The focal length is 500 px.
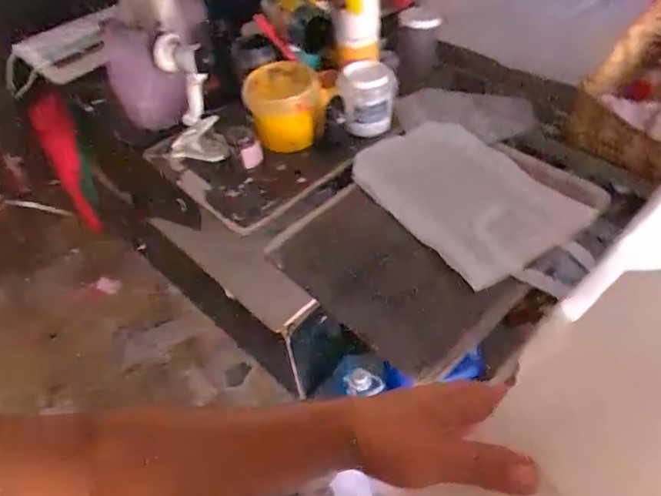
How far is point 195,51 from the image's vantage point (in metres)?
1.031

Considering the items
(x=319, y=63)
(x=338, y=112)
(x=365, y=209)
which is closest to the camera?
(x=365, y=209)

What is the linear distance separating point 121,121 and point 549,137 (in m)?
1.021

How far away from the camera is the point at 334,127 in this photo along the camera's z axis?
109.5 centimetres

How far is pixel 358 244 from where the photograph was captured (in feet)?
3.062

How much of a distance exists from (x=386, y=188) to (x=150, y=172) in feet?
1.856

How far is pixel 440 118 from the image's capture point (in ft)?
3.724

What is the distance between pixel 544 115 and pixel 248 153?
2.128 ft

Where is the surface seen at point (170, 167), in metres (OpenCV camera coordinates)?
(-0.370, -0.186, 1.147)

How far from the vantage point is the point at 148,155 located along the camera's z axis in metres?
1.156

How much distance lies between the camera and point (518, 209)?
1.035 m

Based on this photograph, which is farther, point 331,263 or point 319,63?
point 319,63

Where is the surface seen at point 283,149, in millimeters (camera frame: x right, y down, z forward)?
(-107, -224, 1129)

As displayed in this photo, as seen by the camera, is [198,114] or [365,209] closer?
[365,209]

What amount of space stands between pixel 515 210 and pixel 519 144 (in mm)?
171

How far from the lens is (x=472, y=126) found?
116.8 cm

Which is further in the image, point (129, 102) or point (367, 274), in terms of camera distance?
point (129, 102)

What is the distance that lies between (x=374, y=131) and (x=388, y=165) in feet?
0.350

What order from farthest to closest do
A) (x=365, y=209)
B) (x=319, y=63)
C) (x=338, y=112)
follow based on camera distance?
(x=319, y=63), (x=338, y=112), (x=365, y=209)

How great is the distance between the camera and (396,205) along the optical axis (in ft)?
3.616

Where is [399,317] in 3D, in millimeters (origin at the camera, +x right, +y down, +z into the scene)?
(130, 131, 931)

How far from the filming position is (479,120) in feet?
3.839

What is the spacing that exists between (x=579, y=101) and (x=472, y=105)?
0.224m
